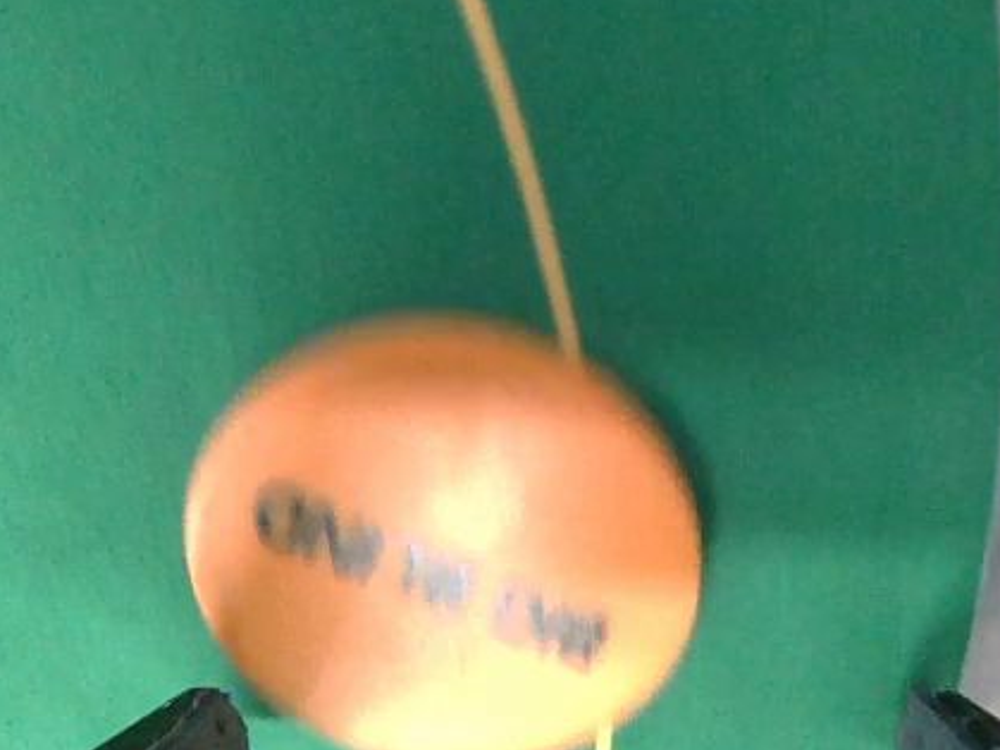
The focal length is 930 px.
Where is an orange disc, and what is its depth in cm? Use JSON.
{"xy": [445, 536], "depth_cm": 8.5}
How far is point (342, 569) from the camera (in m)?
0.086
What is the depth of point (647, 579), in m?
0.087
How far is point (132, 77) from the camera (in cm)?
7.2
